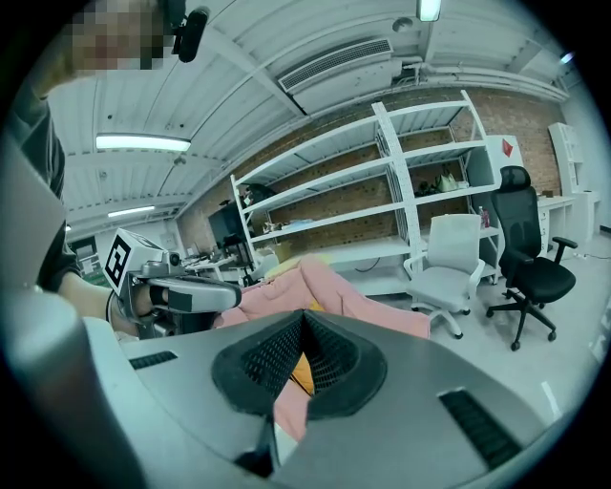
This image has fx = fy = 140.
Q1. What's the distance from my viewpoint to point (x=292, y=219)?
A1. 234 cm.

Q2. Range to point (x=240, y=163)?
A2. 254 cm.

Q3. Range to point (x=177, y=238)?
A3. 457 cm.

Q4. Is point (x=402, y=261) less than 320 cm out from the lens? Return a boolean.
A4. True

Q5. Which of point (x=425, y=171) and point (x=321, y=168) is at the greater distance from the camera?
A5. Point (x=321, y=168).

